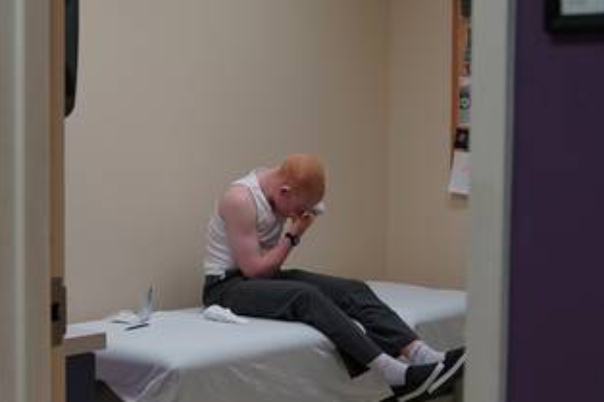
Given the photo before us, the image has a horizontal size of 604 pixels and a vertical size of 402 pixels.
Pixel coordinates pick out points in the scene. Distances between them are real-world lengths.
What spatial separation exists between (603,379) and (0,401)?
101 centimetres

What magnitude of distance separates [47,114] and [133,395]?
2.02 m

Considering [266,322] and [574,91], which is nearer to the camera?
[574,91]

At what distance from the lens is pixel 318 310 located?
4.56m

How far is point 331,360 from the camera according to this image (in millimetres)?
4501

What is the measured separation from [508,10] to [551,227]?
0.25 metres

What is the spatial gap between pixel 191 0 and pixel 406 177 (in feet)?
4.93

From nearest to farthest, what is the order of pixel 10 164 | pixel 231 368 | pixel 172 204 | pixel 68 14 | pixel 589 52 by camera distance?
pixel 589 52
pixel 10 164
pixel 68 14
pixel 231 368
pixel 172 204

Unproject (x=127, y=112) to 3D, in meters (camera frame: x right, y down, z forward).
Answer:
(-0.61, -0.31, 4.75)

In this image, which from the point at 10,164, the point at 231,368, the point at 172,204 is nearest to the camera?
the point at 10,164

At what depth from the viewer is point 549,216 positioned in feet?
5.06

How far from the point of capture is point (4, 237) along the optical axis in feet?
6.90

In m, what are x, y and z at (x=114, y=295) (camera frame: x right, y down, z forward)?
(-0.66, 0.33, 4.73)

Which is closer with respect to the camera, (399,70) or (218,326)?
(218,326)

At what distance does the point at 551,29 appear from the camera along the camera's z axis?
1524 mm

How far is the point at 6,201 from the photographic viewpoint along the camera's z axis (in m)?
2.10

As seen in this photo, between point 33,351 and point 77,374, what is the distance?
739mm

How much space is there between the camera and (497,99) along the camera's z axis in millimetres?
1554

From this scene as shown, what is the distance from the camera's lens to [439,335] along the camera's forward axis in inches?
198

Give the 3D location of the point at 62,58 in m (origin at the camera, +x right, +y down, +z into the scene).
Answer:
(-0.39, -0.23, 2.20)

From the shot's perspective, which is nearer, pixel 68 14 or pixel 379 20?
pixel 68 14

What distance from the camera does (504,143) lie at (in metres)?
1.55

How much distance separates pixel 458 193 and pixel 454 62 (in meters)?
0.56
